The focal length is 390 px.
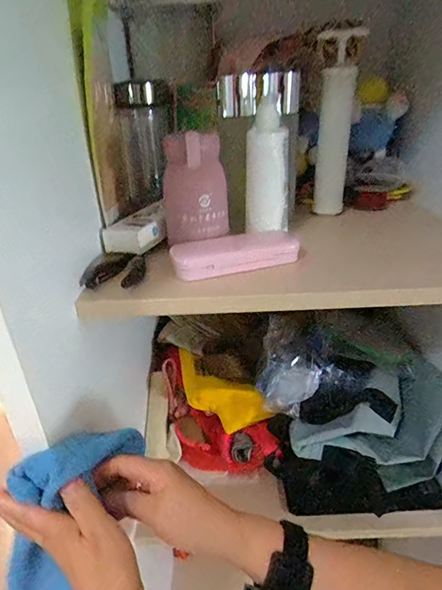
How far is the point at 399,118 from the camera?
59.7 cm

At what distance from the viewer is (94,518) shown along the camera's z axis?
0.978 feet

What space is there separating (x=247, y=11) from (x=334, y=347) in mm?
524

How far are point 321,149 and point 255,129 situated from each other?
153mm

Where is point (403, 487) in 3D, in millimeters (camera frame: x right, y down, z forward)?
(257, 270, 545)

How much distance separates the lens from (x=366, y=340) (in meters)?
0.587

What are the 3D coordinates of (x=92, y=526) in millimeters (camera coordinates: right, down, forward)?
(-98, 176, 294)

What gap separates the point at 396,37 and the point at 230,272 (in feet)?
1.085

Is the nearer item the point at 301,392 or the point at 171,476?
the point at 171,476

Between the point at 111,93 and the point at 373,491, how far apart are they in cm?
67.4

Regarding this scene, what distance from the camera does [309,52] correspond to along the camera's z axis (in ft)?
1.805

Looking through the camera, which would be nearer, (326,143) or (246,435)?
(326,143)

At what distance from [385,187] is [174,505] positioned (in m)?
0.547

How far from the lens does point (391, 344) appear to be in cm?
57.2

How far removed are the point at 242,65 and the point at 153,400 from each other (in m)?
0.590

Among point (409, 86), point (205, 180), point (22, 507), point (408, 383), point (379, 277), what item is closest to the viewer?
point (22, 507)

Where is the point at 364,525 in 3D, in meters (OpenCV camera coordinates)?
(0.212, 0.339, 0.570)

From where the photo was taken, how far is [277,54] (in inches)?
23.45

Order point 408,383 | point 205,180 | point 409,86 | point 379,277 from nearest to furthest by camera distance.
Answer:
point 205,180 → point 409,86 → point 408,383 → point 379,277

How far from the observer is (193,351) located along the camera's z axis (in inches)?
28.43

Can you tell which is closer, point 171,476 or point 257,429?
point 171,476

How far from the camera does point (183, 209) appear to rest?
1.440ft

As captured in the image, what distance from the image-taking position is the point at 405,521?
0.564 metres
